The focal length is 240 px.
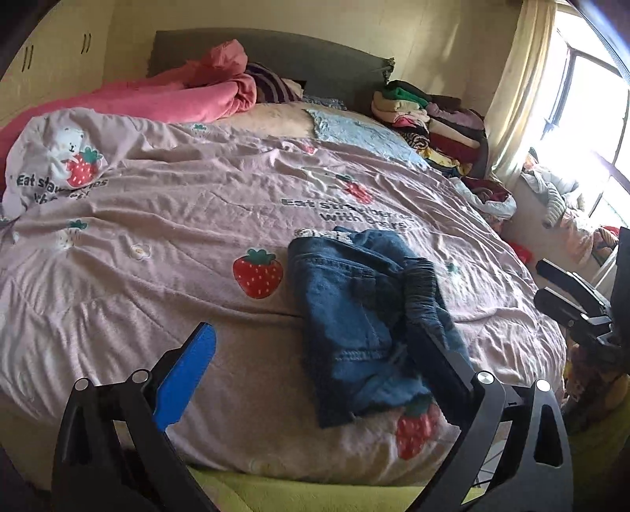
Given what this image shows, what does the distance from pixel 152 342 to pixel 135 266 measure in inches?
3.85

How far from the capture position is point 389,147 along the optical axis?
0.96m

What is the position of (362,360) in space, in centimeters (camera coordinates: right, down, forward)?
(3.8, 7.8, 17.2)

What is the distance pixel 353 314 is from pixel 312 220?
0.619 feet

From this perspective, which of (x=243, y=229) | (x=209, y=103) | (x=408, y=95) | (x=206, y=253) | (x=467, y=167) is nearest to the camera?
(x=206, y=253)

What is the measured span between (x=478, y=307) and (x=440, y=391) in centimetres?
31.8

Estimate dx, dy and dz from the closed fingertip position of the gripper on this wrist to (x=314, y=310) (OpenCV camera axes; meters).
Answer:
(0.002, 0.007, 0.064)

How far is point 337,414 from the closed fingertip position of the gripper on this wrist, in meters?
0.08

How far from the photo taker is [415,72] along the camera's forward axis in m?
1.73

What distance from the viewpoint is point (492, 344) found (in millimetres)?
259

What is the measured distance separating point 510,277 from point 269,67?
205.1cm

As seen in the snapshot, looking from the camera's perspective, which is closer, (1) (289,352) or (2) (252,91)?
(1) (289,352)

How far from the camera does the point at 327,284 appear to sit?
0.714ft

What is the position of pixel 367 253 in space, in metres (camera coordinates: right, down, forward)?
(0.058, -0.006, 0.255)

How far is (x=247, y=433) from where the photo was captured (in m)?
0.15

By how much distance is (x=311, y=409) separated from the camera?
0.18 meters

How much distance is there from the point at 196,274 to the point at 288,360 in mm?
131

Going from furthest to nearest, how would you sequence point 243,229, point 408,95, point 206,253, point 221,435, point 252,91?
point 408,95 > point 252,91 > point 243,229 > point 206,253 > point 221,435

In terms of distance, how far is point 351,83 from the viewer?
1.65 metres

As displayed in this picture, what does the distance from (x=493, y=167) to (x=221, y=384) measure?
6.821ft

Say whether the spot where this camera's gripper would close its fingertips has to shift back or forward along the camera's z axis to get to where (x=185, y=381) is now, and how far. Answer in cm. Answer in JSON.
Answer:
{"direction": "back", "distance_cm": 5.5}

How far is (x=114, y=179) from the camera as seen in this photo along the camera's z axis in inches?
12.05

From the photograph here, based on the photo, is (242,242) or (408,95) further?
(408,95)

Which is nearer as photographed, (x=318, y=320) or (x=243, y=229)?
(x=318, y=320)

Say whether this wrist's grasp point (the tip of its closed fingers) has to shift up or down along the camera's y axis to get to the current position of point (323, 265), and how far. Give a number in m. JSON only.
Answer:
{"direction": "up", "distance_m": 0.029}

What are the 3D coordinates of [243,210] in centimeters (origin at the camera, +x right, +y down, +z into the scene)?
(-9.9, -7.0, 33.5)

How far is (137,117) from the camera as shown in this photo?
0.38m
